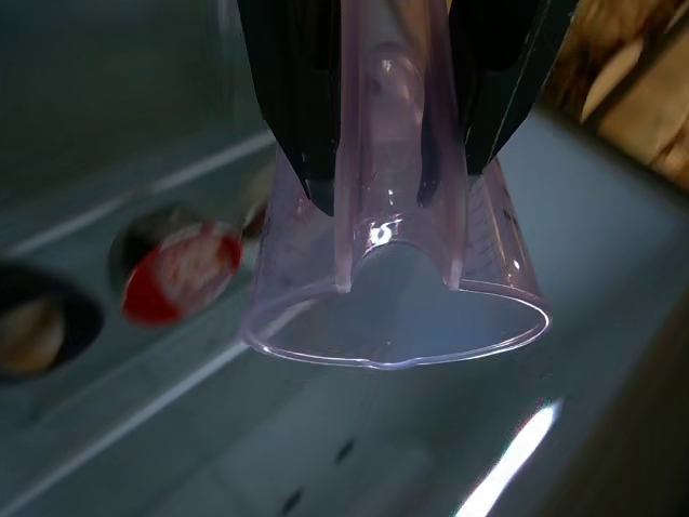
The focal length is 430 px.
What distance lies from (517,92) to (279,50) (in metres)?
0.039

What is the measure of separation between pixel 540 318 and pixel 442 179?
2.31 inches

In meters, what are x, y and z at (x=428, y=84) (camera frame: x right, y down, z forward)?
(0.016, -0.034, 0.083)

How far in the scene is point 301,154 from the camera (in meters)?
0.075

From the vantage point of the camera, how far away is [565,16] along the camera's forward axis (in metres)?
0.065

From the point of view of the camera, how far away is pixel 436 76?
8.2cm

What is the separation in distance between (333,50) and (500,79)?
1.05 inches

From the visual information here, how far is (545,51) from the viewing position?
0.064m

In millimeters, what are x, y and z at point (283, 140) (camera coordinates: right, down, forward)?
(-11, -20, 74)

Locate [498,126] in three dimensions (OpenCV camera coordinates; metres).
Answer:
(0.026, -0.023, 0.073)

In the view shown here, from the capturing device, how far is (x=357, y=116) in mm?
85

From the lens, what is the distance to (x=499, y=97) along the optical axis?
0.070 m

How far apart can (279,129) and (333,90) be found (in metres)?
0.012

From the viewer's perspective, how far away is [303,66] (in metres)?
0.064

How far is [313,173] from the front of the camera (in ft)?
0.256

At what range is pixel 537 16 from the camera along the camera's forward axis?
6.3 cm
